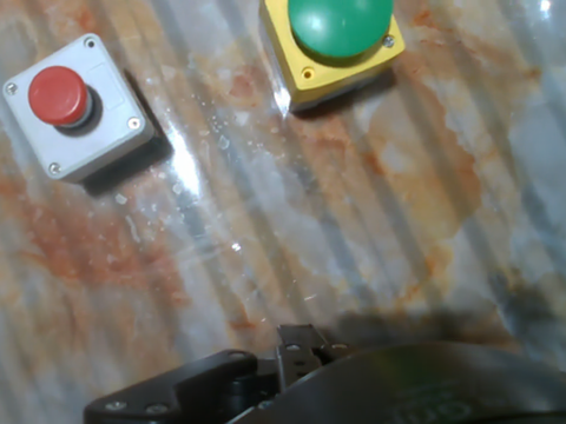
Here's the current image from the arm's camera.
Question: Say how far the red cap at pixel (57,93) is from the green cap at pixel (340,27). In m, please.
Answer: Close to 0.168 metres.

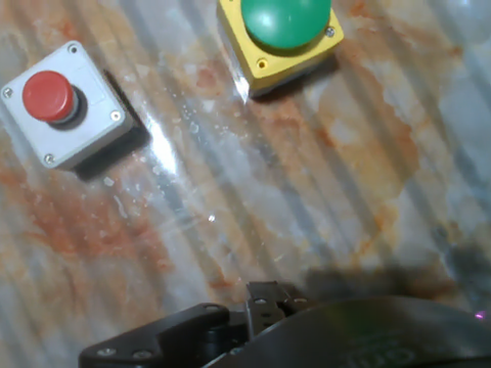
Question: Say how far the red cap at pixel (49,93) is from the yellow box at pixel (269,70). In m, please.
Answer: Close to 0.155 metres.

